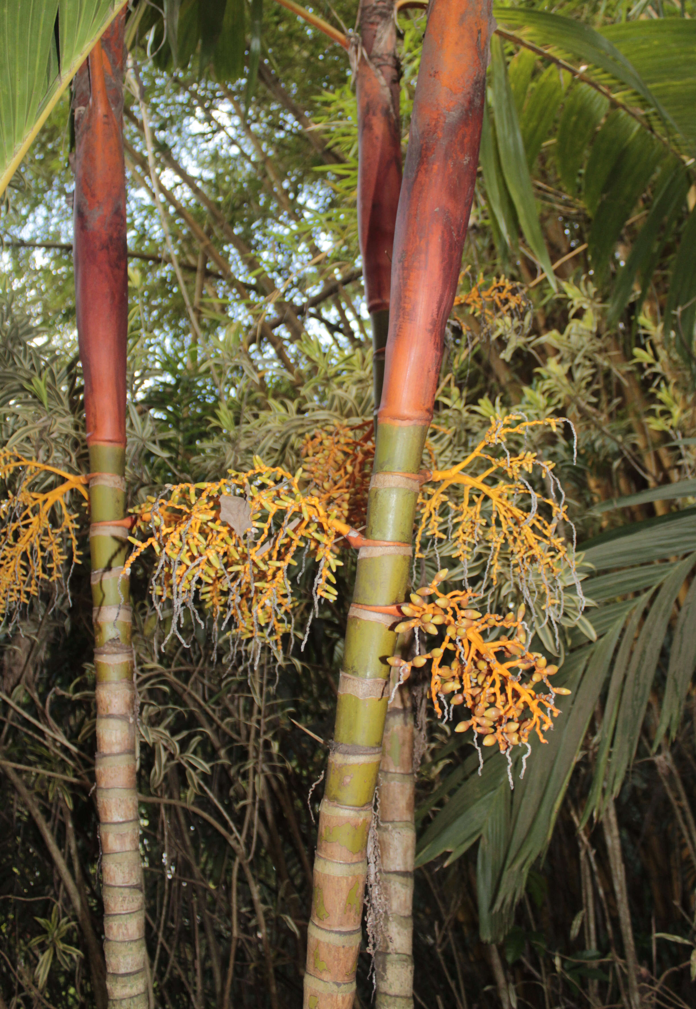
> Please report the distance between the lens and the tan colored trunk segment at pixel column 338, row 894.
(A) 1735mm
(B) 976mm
B
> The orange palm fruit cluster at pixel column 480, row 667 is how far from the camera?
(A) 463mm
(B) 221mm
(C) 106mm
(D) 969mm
D
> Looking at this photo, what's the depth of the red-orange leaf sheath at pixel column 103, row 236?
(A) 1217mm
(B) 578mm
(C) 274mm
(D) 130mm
A
